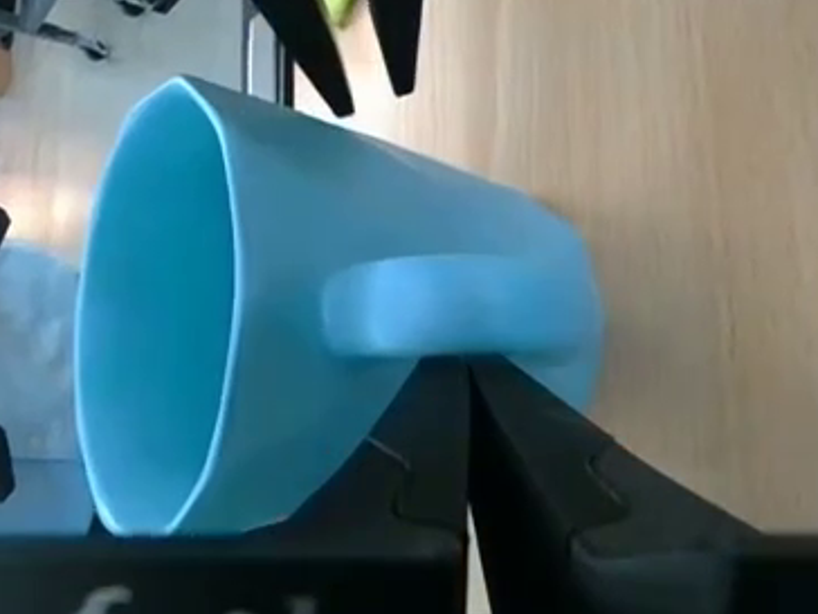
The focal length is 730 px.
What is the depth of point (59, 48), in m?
3.831
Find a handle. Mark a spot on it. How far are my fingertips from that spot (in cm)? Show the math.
Where the fingertips would meet: at (455, 386), depth ≈ 10.9 cm
Handle: at (441, 302), depth ≈ 10.2 cm
Forward = object depth − fingertip depth = 10.2 − 10.9 = -0.7 cm
Right of the fingertips ≈ -0.3 cm
Down from the fingertips ≈ -1.3 cm
Straight-line distance = √(forward² + right² + down²) = √((-0.7)² + (-0.3)² + (-1.3)²) = 1.5 cm
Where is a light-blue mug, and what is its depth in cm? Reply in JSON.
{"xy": [306, 257], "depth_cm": 11.2}
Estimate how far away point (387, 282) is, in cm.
10.5
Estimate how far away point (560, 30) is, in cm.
18.5
